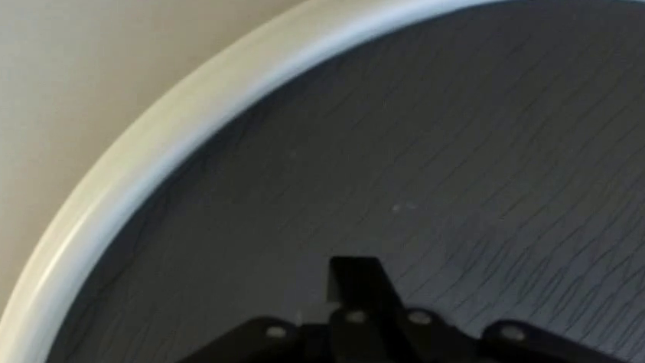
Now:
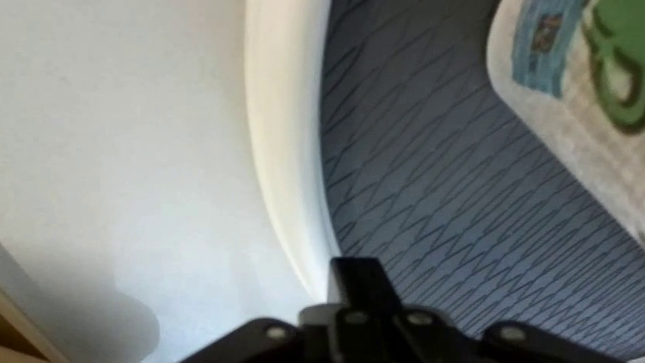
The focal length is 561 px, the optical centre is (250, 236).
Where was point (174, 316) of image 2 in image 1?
out of view
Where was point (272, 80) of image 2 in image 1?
out of view
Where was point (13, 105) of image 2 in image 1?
out of view
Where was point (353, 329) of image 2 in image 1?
on the gripper
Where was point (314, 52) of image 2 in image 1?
out of view
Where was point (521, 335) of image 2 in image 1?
on the gripper
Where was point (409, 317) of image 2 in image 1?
on the gripper
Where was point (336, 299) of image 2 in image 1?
on the gripper
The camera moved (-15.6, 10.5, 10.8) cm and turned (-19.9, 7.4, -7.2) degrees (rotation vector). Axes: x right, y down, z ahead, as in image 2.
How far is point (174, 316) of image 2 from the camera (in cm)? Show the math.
Same point in image 1: out of view, so can't triangulate
Depth by eye ≈ 24.8 cm
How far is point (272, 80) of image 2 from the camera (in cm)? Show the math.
Same point in image 1: out of view, so can't triangulate
Depth by eye ≈ 15.8 cm
